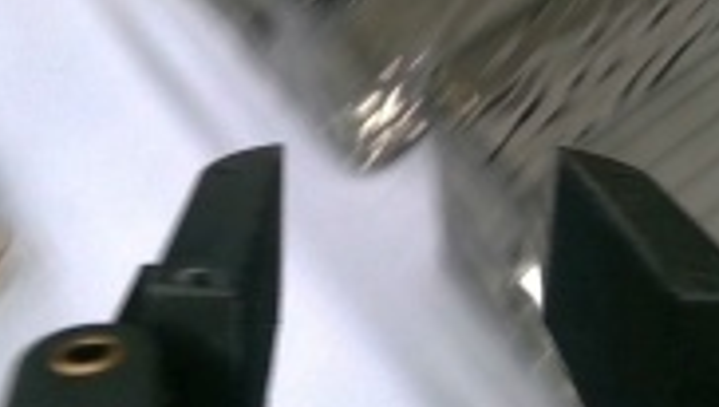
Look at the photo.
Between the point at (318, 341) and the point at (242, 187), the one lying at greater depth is the point at (318, 341).
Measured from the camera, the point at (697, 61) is 26.4 centimeters away.
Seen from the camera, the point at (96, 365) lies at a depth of 6.8 centimeters.
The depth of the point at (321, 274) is 24.5 centimeters.
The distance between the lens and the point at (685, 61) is 26.1 centimeters.
